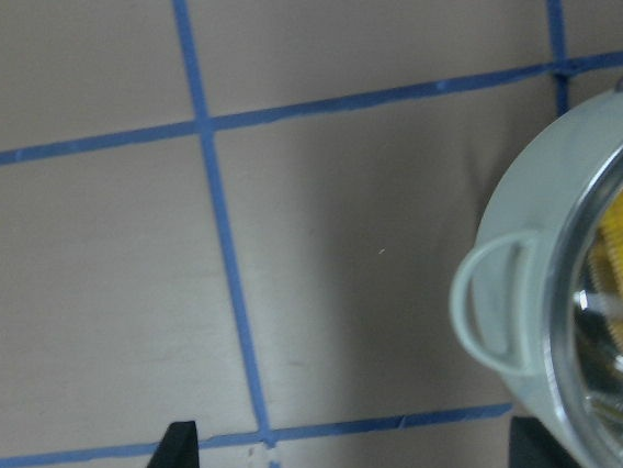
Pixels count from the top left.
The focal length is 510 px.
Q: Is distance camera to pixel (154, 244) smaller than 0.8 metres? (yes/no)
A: yes
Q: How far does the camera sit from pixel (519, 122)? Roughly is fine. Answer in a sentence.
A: Relative to the camera, pixel (519, 122) sits at a depth of 0.38 metres.
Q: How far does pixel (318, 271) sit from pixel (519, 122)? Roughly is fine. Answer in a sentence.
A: distance from pixel (519, 122) to pixel (318, 271) is roughly 0.19 metres
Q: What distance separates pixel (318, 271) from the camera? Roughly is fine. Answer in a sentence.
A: Pixel (318, 271) has a depth from the camera of 0.41 metres.
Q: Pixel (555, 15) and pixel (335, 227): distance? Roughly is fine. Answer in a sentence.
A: The estimated distance from pixel (335, 227) to pixel (555, 15) is 0.22 metres.
